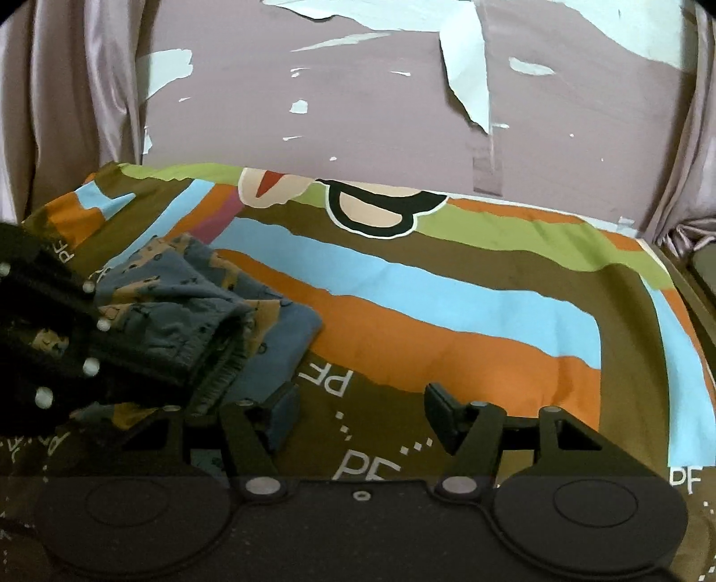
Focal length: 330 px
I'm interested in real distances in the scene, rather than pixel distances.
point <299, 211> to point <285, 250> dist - 8.4 centimetres
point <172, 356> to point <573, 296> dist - 33.0 centimetres
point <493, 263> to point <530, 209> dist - 14.4 centimetres
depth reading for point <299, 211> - 38.7 centimetres
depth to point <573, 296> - 27.0 centimetres
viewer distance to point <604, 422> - 18.5 centimetres
